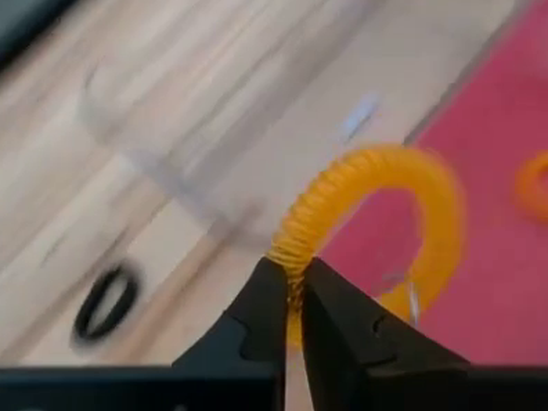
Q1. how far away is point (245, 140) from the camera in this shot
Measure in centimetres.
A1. I'd estimate 34.5cm.

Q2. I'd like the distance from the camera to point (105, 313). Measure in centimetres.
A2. About 30.6cm from the camera.

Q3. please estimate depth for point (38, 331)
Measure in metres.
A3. That's 0.311m.

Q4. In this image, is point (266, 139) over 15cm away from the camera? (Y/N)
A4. Y

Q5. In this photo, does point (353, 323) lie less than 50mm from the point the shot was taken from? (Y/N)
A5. N

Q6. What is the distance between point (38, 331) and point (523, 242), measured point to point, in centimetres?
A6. About 33.1cm.

